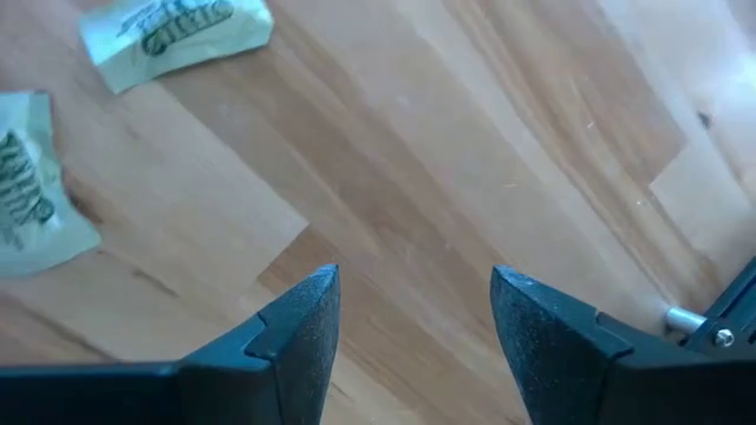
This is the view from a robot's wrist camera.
Give the lateral move that would center the gripper on the white sachet at (148,37).
a: 9 centimetres right
b: 9 centimetres left
b
How far is the white sachet at (148,37) in front of your fingers, counting only the gripper's forward direction?
a: 15 centimetres
b: 7 centimetres
c: 11 centimetres
d: 5 centimetres
d
quick one: wrist camera frame, up or down for the fingers to point at the white sachet at (148,37)
a: up
b: down
a
